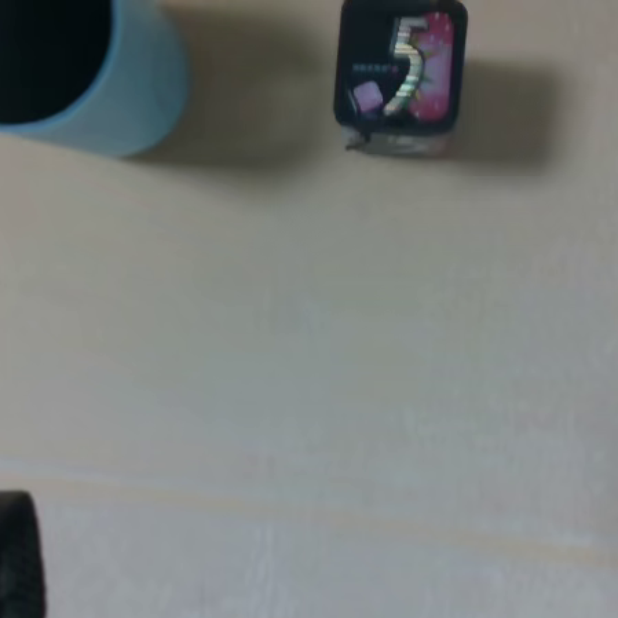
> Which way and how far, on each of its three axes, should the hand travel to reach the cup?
left 116 millimetres, up 48 millimetres and forward 239 millimetres
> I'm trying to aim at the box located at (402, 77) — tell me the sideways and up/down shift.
right 20 millimetres and up 49 millimetres
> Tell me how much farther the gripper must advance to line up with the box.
roughly 177 millimetres
